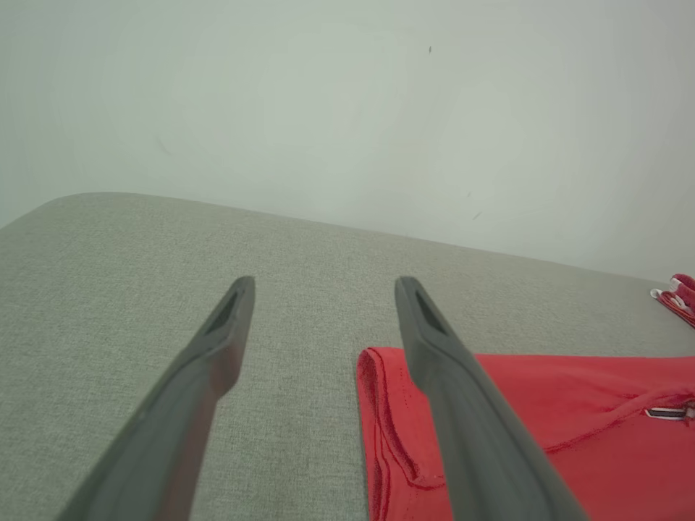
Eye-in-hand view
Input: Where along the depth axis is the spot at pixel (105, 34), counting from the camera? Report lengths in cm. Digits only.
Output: 46.4
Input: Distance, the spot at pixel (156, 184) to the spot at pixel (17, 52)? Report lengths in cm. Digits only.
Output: 27.3
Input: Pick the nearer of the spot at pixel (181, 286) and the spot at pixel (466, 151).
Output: spot at pixel (181, 286)
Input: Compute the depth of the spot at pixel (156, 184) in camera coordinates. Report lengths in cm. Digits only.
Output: 58.2
